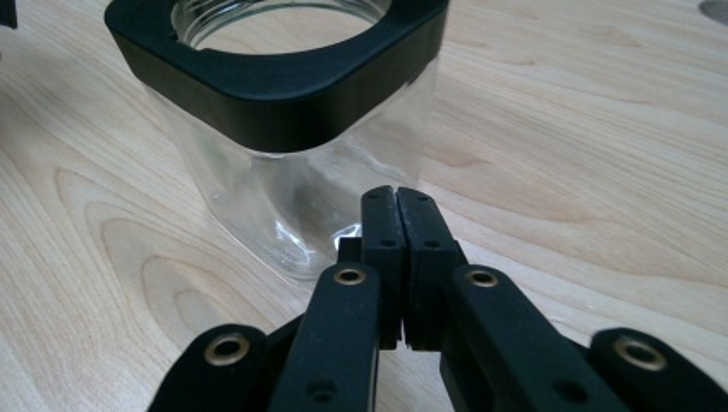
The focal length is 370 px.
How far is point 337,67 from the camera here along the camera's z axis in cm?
7.8

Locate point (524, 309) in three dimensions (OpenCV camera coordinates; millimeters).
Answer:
(27, 17, 62)

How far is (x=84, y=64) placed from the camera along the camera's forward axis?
0.749ft

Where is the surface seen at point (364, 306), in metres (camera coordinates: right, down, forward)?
(0.000, 0.017, 0.064)

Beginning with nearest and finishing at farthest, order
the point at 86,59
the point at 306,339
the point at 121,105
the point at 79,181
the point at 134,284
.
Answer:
the point at 306,339 < the point at 134,284 < the point at 79,181 < the point at 121,105 < the point at 86,59

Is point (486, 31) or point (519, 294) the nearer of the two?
point (519, 294)

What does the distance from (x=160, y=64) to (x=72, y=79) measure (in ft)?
0.62

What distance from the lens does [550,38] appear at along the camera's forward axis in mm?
243

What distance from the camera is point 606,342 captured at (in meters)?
0.06

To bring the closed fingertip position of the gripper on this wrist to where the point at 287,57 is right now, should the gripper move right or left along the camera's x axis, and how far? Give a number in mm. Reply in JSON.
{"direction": "left", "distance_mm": 25}

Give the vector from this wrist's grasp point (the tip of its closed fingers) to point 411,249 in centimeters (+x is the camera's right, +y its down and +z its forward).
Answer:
(0.1, 0.3, -3.2)

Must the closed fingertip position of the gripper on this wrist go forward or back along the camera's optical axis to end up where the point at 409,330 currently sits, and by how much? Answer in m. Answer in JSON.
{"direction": "back", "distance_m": 0.032}

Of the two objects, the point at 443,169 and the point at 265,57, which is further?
the point at 443,169

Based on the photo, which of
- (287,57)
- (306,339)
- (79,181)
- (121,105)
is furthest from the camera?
(121,105)

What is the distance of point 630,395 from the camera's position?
0.05m

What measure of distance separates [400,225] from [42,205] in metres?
0.17

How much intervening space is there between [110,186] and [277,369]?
0.491 feet

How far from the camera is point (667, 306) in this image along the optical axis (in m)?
0.13

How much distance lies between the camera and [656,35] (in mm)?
246

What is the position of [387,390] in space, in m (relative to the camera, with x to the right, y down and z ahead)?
(0.007, 0.058, 0.116)

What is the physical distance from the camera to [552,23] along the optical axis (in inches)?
10.05

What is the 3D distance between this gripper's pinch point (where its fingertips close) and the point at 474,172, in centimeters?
7.6

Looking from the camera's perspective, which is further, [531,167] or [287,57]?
[531,167]

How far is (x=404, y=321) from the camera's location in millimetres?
82

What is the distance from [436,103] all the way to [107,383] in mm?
185

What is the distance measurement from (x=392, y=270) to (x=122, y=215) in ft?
0.44
